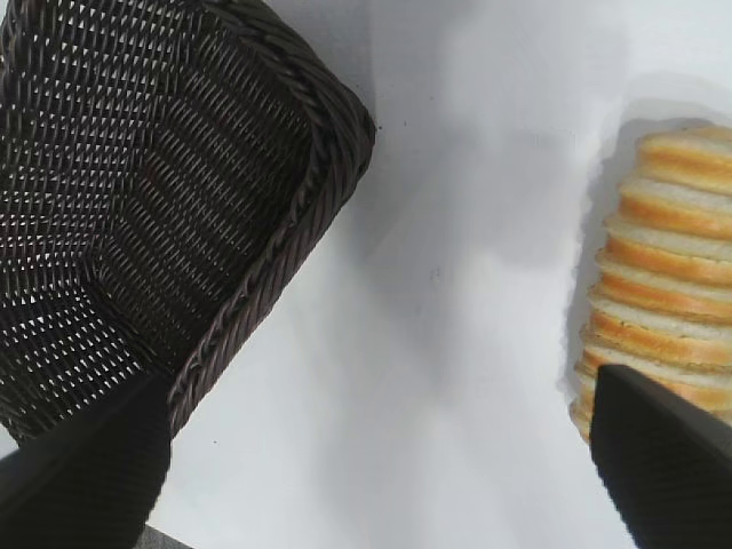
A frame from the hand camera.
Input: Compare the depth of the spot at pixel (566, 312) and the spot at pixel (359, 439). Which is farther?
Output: spot at pixel (359, 439)
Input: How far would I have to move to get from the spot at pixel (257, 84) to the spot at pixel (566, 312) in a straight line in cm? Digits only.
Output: 24.0
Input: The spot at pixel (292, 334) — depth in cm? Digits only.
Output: 40.7
